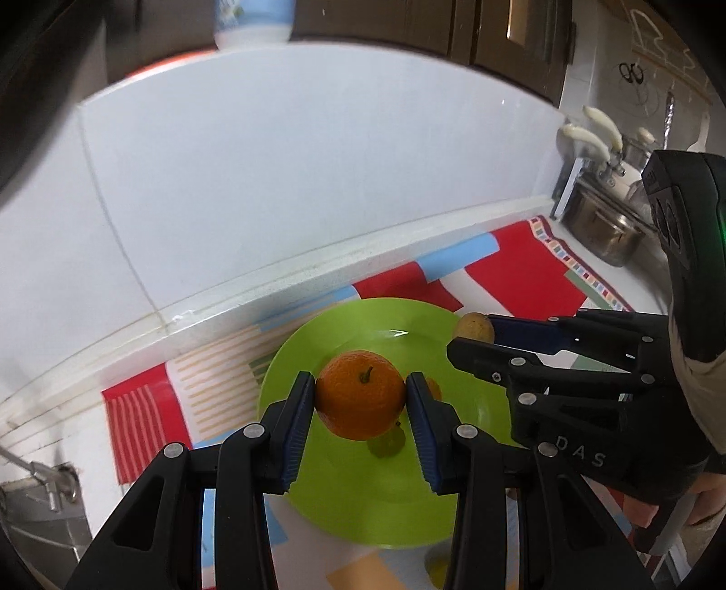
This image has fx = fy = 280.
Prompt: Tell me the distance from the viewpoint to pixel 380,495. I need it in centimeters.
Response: 16.3 cm

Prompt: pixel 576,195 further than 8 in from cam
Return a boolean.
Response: true

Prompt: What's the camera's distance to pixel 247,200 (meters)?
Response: 0.186 m

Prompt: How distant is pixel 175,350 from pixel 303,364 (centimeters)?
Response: 12.2 cm

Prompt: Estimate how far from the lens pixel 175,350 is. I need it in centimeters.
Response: 21.2 cm

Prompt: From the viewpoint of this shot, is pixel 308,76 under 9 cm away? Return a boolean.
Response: false

